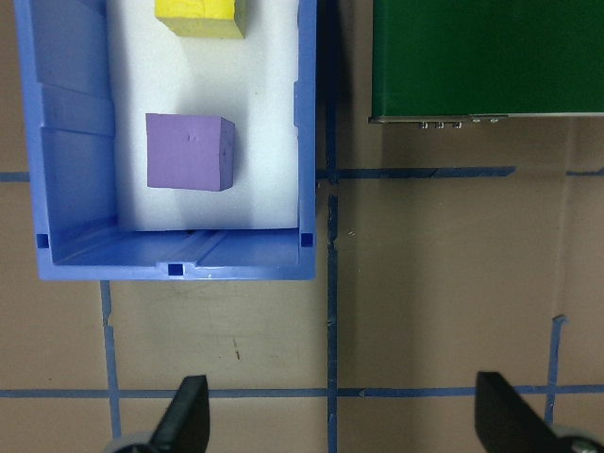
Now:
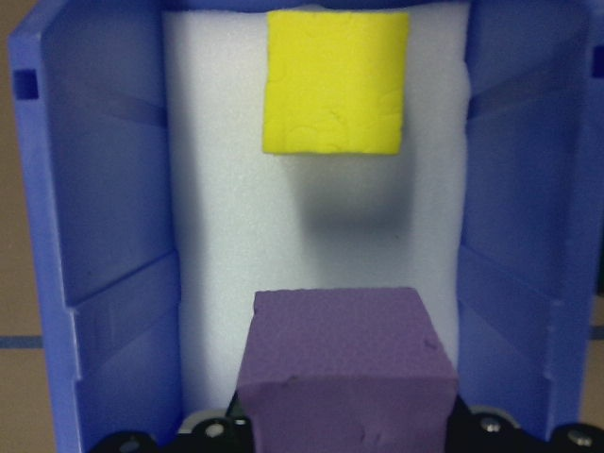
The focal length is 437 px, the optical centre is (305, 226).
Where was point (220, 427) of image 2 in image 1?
on the gripper
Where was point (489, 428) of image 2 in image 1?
on the gripper
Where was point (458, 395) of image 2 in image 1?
on the gripper
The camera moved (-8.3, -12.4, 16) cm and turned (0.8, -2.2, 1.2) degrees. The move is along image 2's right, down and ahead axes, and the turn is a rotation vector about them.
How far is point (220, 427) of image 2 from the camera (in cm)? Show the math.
In image 1: it moves with the camera, so can't triangulate
Estimated depth ≈ 11.4 cm
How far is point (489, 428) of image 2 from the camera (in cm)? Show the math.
In image 1: it moves with the camera, so can't triangulate
Estimated depth ≈ 10.9 cm
